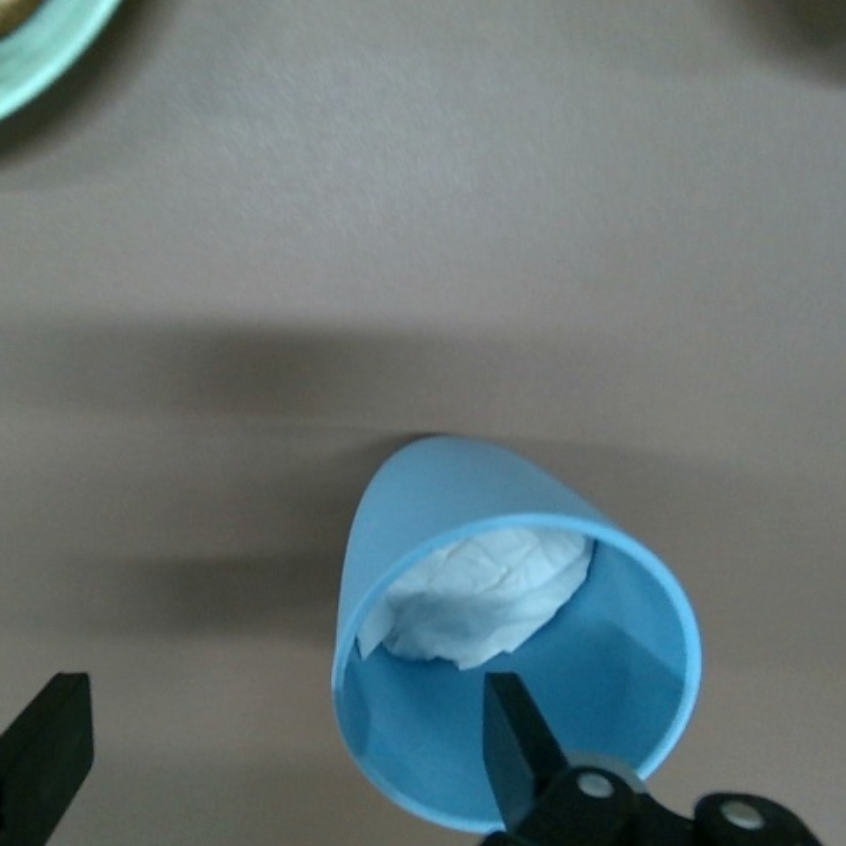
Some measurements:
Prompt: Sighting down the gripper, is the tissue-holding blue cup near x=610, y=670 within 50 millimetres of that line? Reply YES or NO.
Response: NO.

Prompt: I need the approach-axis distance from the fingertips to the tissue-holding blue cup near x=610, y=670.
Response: 13 millimetres from the fingertips.

